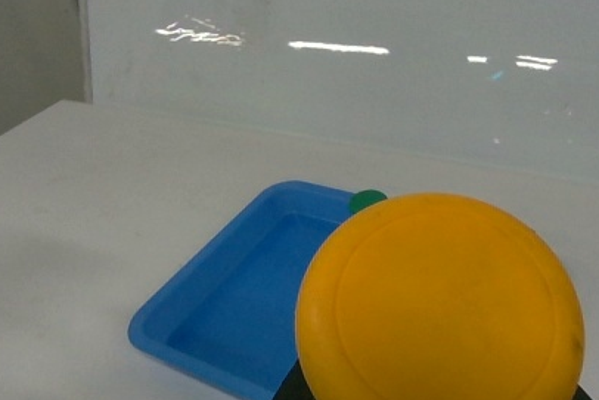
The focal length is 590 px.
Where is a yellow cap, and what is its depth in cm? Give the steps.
Location: (441, 332)
Edge pixels: (297, 333), (583, 333)
Apparent size = 583 - 297 = 286 px
Physical size ≈ 3.6 cm
Distance from the camera = focal length * physical size / apparent size = 590 * 3.6 / 286 = 7.4 cm
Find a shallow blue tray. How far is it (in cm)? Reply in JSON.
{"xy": [219, 323], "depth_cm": 55.5}
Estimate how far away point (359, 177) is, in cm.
72.6
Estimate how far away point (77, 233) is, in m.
0.708
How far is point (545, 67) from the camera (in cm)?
66.3
